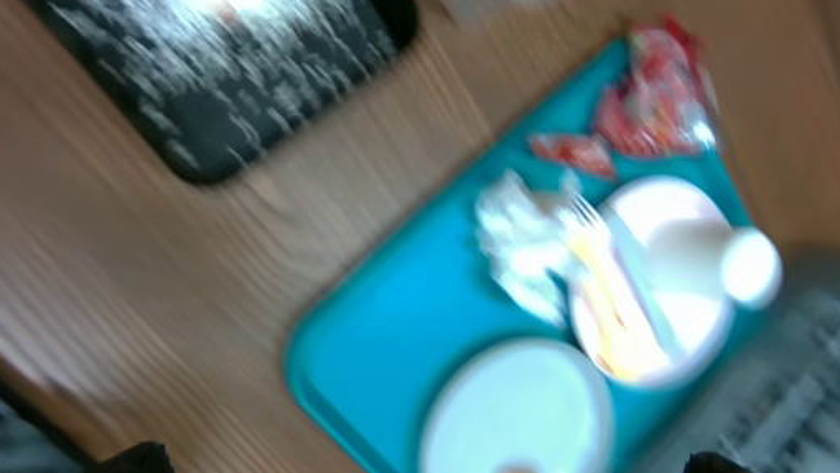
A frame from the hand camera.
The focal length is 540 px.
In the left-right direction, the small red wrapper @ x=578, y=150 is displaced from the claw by 11.9 centimeters to the right.
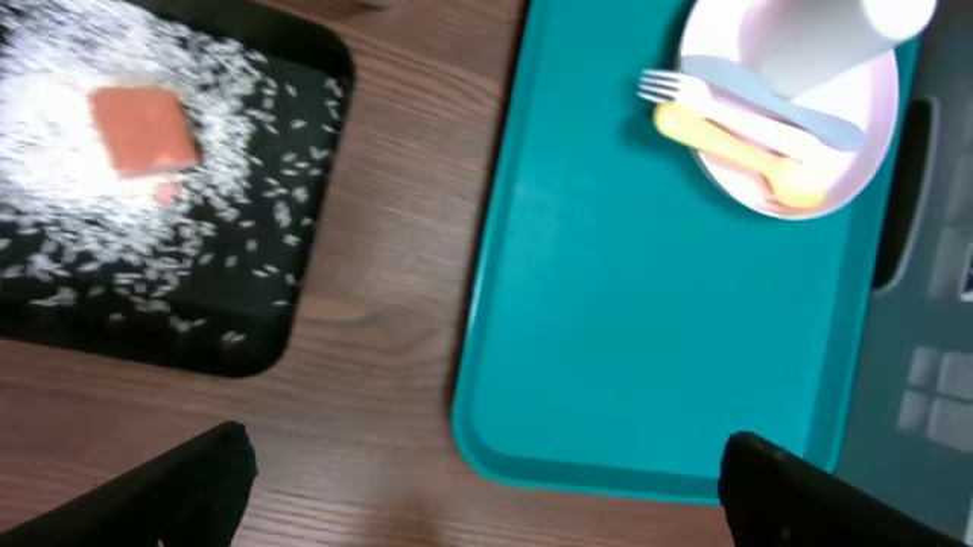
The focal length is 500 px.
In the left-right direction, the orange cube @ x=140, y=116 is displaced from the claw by 17.4 centimeters to the left.
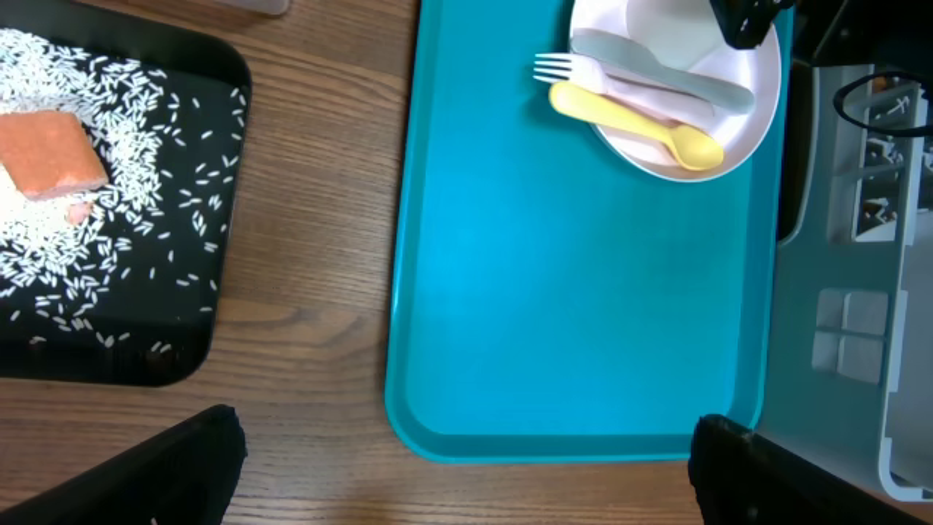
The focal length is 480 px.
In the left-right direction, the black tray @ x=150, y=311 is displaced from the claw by 18.4 centimeters to the left.
